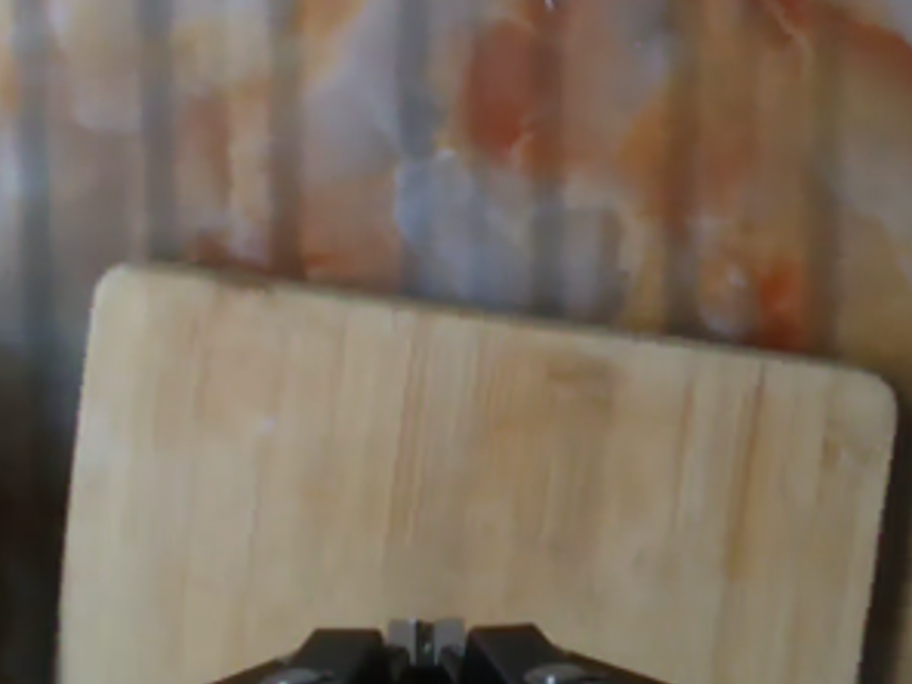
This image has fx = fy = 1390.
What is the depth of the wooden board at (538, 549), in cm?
40.4
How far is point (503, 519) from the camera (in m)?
0.404
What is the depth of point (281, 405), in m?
0.409
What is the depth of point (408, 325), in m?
0.403
